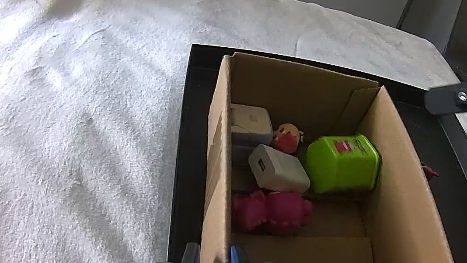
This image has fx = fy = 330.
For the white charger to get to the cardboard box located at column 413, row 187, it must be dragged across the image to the right.
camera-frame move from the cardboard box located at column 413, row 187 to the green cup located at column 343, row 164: 4 cm left, 2 cm up and 4 cm forward
